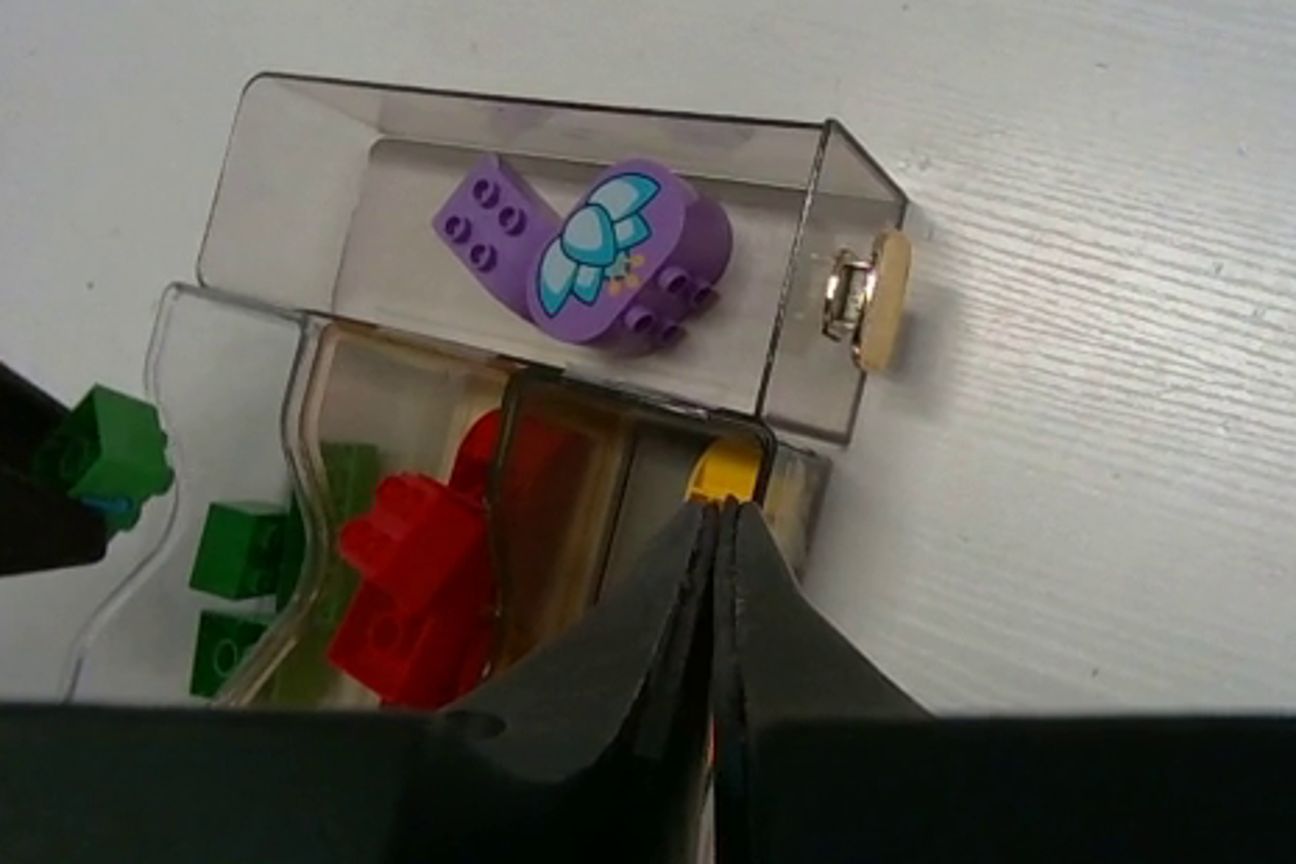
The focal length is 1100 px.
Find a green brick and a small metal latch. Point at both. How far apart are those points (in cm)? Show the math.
Green brick: pixel (101, 458), depth ≈ 30.4 cm
Small metal latch: pixel (862, 305), depth ≈ 28.8 cm
Difference across the image ≈ 21.6 cm
Depth difference = 30.4 - 28.8 = 1.6 cm
Straight-line distance = √(difference across the image² + depth difference²) = √(21.6² + 1.6²) = 21.7 cm
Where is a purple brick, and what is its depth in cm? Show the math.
Location: (497, 224)
Edge pixels: (472, 271), (541, 202)
Span in pixels = √((541 - 472)² + (271 - 202)²) = 98 px
True span ≈ 3.4 cm
Depth = focal length · true span / span in pixels = 1100 · 3.4 / 98 = 38.2 cm
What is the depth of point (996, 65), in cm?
32.8
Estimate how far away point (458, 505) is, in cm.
32.3
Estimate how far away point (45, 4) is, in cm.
53.3
